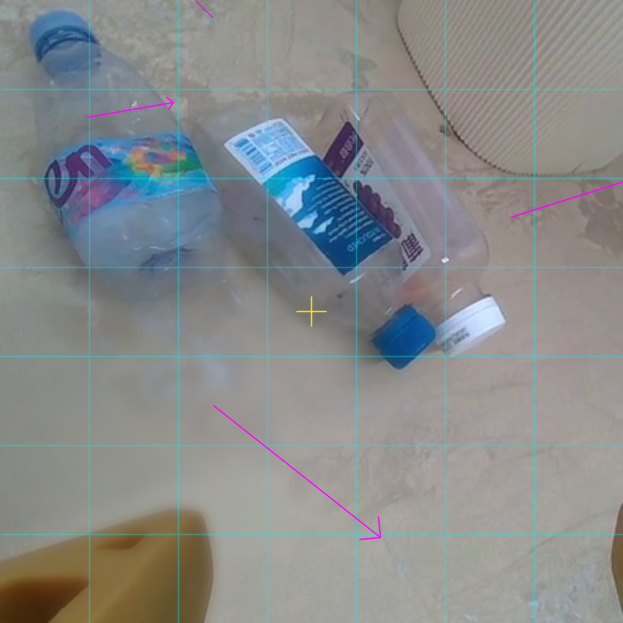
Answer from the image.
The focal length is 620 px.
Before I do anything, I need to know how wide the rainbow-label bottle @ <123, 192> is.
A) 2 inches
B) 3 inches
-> B) 3 inches
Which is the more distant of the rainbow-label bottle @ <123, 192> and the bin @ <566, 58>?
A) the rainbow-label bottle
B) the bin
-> B) the bin
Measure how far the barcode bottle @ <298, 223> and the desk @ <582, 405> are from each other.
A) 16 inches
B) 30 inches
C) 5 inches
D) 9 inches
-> D) 9 inches
